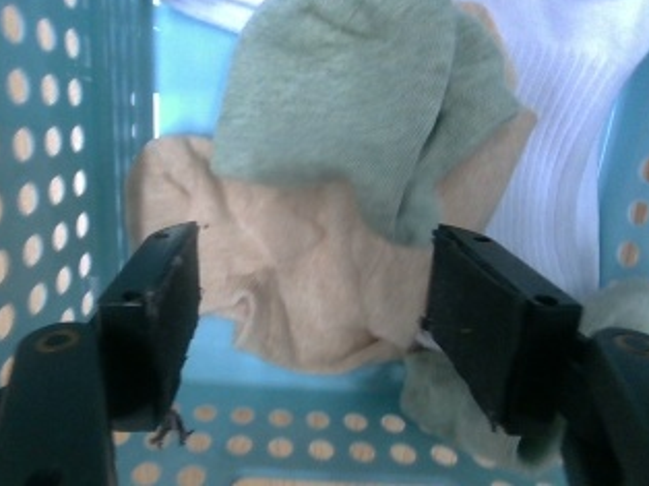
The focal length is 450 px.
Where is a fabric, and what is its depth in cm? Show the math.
Location: (368, 67)
Edges: (237, 47), (483, 140)
Span in pixels = sqrt((483 - 237)**2 + (140 - 47)**2) = 263 px
True span ~ 8.5 cm
Distance from the camera = focal length * true span / span in pixels = 450 * 8.5 / 263 = 14.5 cm
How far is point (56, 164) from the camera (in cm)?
13.8
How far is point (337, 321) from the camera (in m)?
0.182
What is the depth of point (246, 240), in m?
0.173
